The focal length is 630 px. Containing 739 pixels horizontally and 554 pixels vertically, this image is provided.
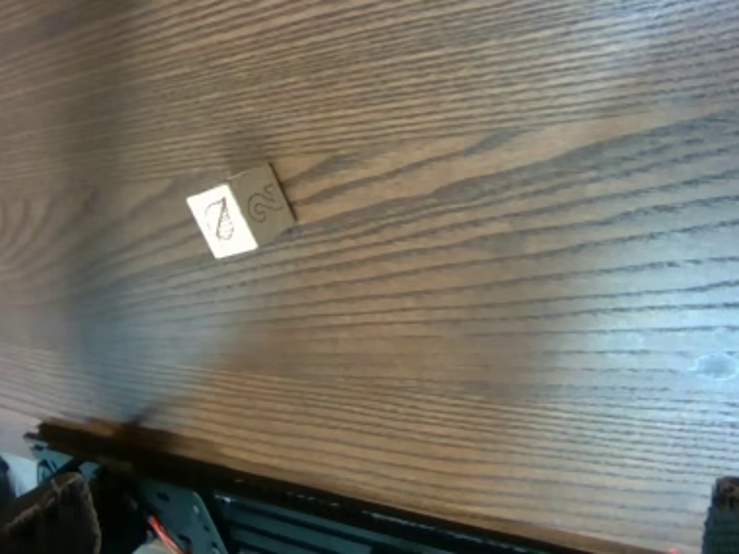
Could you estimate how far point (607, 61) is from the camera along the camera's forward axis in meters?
0.19

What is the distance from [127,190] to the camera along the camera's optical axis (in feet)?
1.17

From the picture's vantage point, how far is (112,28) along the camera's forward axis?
1.003 ft

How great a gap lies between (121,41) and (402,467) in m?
0.26

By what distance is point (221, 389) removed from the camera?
0.40 m

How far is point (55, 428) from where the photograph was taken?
57.4 cm

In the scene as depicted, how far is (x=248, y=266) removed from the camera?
0.33 meters

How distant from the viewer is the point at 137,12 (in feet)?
0.96

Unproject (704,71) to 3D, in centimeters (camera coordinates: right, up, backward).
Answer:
(9.8, 6.0, -18.0)

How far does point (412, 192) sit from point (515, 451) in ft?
0.43

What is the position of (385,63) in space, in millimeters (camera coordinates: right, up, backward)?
(6, 79, -235)

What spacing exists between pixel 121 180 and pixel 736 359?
31.2 cm

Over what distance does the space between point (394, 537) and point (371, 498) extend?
0.102ft

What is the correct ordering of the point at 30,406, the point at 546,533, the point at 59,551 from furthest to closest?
the point at 30,406 → the point at 546,533 → the point at 59,551

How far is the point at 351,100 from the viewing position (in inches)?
9.89

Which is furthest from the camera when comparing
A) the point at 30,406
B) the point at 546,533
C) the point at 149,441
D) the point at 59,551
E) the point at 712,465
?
the point at 30,406

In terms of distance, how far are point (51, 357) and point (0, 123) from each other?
200 millimetres

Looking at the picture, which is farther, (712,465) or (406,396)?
(406,396)

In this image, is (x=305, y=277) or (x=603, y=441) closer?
(x=603, y=441)

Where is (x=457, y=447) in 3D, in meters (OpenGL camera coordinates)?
(0.043, -0.084, -0.309)

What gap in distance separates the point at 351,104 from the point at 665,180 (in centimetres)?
12.1

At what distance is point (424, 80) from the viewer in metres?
0.23

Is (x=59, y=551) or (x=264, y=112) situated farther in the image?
(x=264, y=112)
